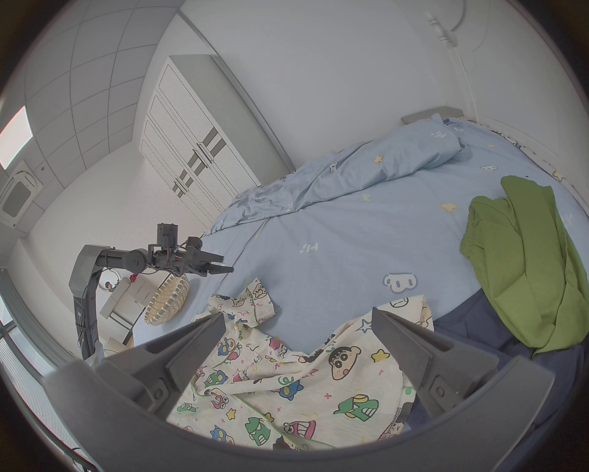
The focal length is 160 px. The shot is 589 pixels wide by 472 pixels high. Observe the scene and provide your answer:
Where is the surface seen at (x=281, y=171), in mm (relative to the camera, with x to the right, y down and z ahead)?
(-127, -674, 1570)

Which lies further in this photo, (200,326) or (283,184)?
(283,184)

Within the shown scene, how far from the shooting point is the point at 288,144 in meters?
1.49

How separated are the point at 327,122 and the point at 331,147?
9.30 inches

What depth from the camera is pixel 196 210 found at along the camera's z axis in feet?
6.75

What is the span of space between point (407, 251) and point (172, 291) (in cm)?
94.6

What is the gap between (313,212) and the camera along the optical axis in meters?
0.53

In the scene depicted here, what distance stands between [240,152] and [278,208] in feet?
2.80

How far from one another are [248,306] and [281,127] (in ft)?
5.27

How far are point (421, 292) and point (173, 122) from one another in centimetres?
202.1

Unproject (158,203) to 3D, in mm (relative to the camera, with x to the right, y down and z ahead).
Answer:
(-2064, -509, 1958)

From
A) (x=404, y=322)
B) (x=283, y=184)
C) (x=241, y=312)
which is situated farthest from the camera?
(x=283, y=184)

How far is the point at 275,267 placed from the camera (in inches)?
16.50

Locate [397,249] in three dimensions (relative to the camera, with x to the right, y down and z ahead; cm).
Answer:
(18.8, 2.2, 25.8)

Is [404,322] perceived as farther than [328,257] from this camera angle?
No

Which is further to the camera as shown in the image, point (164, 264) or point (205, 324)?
point (164, 264)

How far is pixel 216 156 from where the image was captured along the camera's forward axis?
1.27m

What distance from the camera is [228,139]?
3.646ft

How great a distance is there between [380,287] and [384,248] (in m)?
0.08

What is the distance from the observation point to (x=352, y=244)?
32.9cm

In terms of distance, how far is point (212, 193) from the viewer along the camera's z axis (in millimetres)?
1659

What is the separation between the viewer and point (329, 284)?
0.951 feet

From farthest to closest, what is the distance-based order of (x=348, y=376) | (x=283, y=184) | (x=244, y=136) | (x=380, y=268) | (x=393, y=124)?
(x=244, y=136)
(x=393, y=124)
(x=283, y=184)
(x=380, y=268)
(x=348, y=376)
